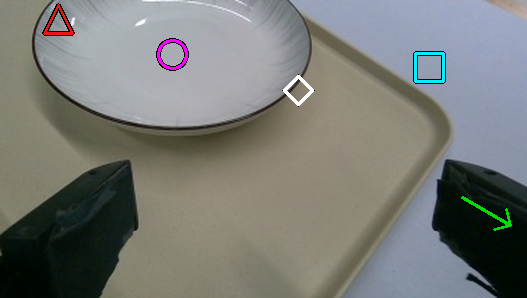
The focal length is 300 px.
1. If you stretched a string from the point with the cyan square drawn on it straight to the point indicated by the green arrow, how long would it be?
25.7 cm.
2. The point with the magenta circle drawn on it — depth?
24.0 cm.
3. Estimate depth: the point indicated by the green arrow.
6.6 cm.
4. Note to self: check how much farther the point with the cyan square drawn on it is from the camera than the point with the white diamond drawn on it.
4.5 cm.
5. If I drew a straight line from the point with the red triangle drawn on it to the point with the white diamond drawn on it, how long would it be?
17.8 cm.
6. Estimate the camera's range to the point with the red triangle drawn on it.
20.7 cm.
